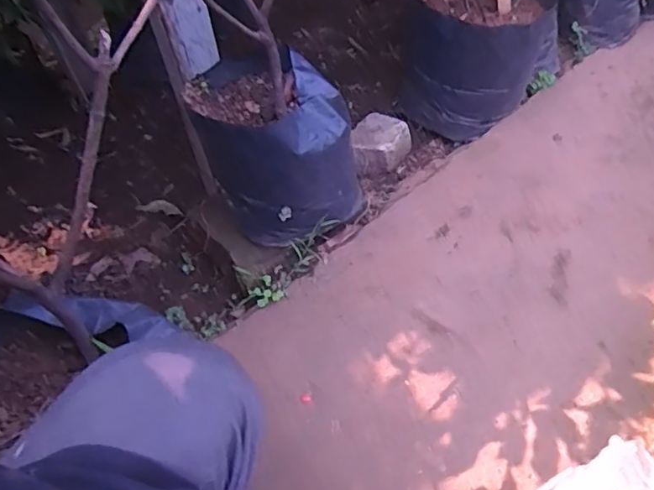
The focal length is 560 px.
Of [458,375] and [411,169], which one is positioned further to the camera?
[411,169]

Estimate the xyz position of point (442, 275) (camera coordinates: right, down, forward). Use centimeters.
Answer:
(18.2, 4.8, 88.0)

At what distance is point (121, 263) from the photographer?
99.6 centimetres

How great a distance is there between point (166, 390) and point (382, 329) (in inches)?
20.14

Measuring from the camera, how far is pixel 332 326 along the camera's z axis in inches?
32.70

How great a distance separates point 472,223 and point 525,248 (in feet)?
0.32

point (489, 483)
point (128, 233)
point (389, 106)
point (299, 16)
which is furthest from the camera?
point (299, 16)

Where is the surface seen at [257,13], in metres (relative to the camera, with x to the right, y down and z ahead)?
(-0.088, -0.296, 0.733)

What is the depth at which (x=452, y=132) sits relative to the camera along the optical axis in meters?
1.09

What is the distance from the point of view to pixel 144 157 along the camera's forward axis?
1238 millimetres

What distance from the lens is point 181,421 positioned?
1.097ft

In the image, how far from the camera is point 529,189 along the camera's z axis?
3.100 ft

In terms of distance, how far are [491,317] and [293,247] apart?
1.040ft

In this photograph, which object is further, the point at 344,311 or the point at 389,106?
the point at 389,106

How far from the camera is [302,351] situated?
80.5cm

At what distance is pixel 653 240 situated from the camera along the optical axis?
2.792 feet

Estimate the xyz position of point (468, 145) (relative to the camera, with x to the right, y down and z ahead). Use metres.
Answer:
(0.273, -0.191, 1.066)

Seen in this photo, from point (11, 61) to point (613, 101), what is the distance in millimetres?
1236

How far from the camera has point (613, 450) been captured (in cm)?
51.6

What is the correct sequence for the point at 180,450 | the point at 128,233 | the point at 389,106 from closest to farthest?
1. the point at 180,450
2. the point at 128,233
3. the point at 389,106

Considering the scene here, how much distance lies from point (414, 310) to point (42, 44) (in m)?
1.04

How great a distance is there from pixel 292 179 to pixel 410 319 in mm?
265

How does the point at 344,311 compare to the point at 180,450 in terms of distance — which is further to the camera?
the point at 344,311
